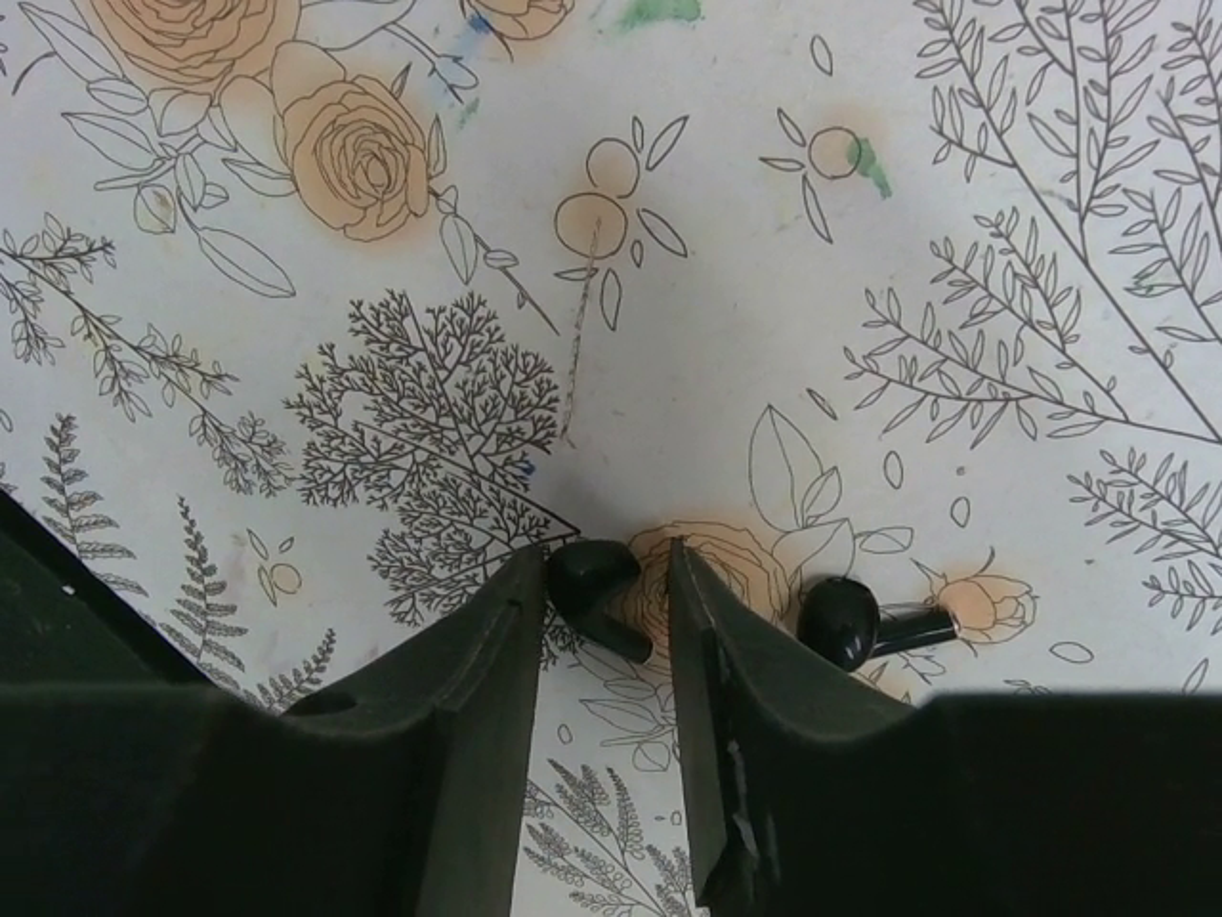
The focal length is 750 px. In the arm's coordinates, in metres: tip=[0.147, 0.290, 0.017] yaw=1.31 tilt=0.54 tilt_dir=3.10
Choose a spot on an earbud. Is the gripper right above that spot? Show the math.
Earbud: at (587, 572)
Going straight down, the gripper lands at: (604, 563)
Gap right in the picture ≈ -0.003 m
Gap up in the picture ≈ -0.001 m
Picture right, in the arm's axes = (cos(yaw), sin(yaw)) = (cos(1.31), sin(1.31)) = (0.258, 0.966)
Picture up, in the arm's axes = (-sin(yaw), cos(yaw)) = (-0.966, 0.258)
Move = gap right × picture right + gap up × picture up = -0.003 × (0.258, 0.966) + (-0.001) × (-0.966, 0.258) = (0.000, -0.003) m
Goal = tip + move = (0.147, 0.290) + (0.000, -0.003) = (0.147, 0.287) m
Length of the move = √(0.000² + (-0.003)²) = 0.003 m
Lined up (within 0.02 m)? 0.003 < 0.02, so yes
